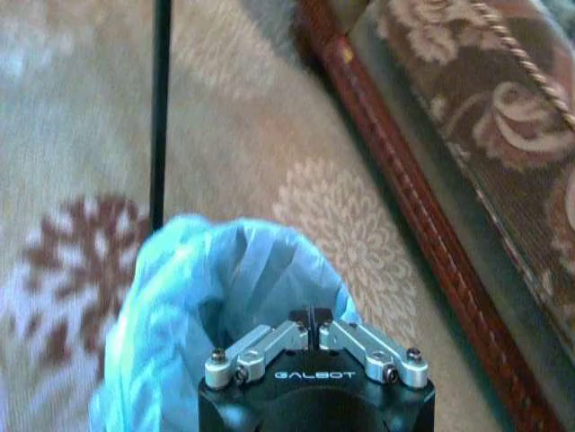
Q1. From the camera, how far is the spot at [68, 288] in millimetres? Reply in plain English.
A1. I'd estimate 396 millimetres.

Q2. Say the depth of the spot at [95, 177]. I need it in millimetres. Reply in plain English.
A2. Its depth is about 474 millimetres.

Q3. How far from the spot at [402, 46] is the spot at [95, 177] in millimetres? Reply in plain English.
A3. Just about 630 millimetres.

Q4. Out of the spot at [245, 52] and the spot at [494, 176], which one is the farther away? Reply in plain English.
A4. The spot at [245, 52] is more distant.

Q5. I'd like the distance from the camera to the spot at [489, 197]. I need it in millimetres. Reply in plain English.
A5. Looks like 568 millimetres.

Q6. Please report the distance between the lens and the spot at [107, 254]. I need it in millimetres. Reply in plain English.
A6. 438 millimetres or so.

